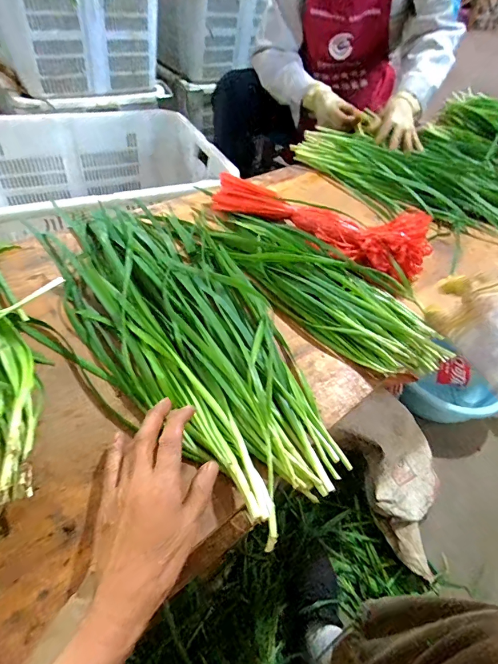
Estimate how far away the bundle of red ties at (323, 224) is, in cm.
56.4
